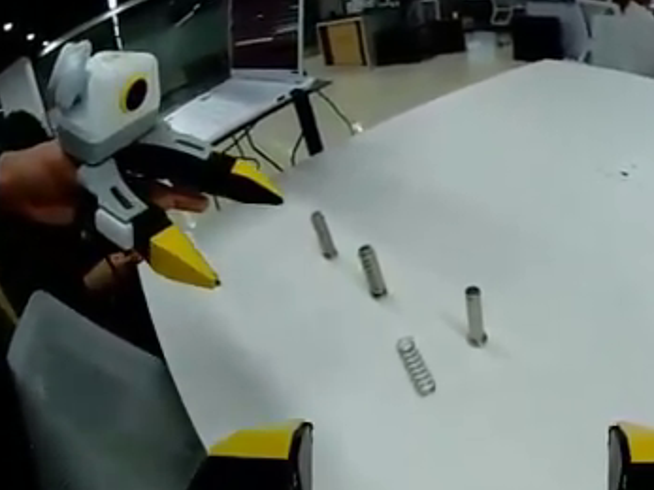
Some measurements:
Operator: Camera-to-surface at x=212, y=76 range, in cm?
Robot: About 564.4 centimeters.
Operator: Check: the surface at x=170, y=259 nearer than 10 centimeters to camera? (yes/no)
Robot: no
Operator: Depth ordering question: the surface at x=530, y=161 in front of the surface at x=147, y=245 relative to the camera? (yes/no)
Robot: no
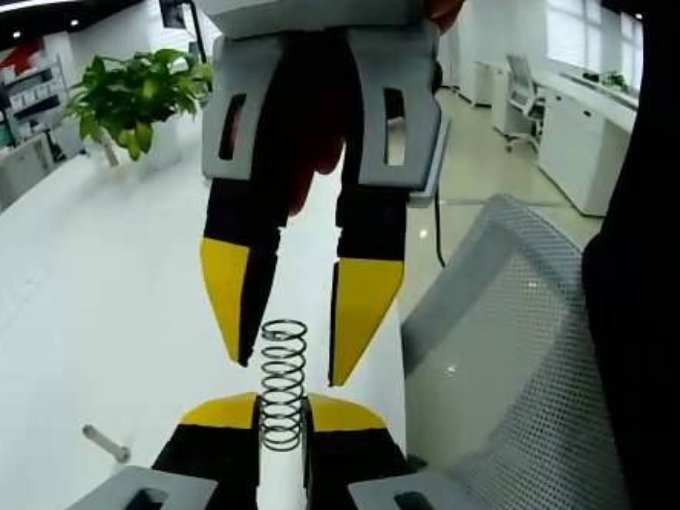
Operator: Camera-to-surface at x=515, y=155 range, in cm?
Robot: About 275.3 centimeters.
Operator: Check: the surface at x=535, y=89 nearer than 100 centimeters to camera? (yes/no)
Robot: no
Operator: Depth ordering question: the surface at x=137, y=3 in front of the surface at x=541, y=153 relative to the camera? (yes/no)
Robot: no
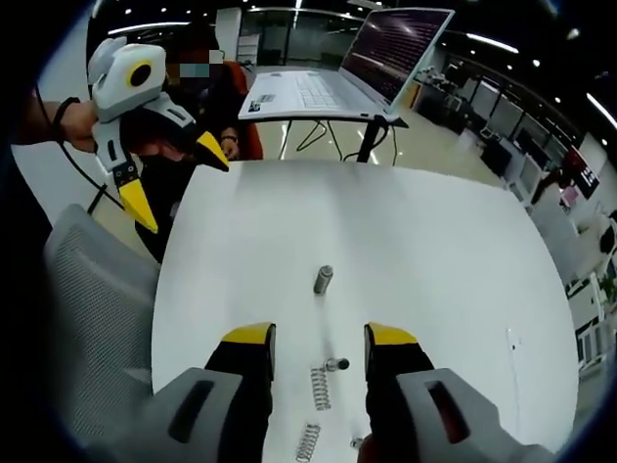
Operator: Camera-to-surface at x=378, y=82 range, in cm?
Robot: About 30.2 centimeters.
Operator: Check: the surface at x=418, y=263 nearer than 23 centimeters to camera? (yes/no)
Robot: no
Operator: Depth ordering question: the surface at x=411, y=170 in front of the surface at x=354, y=276 relative to the camera? (yes/no)
Robot: no
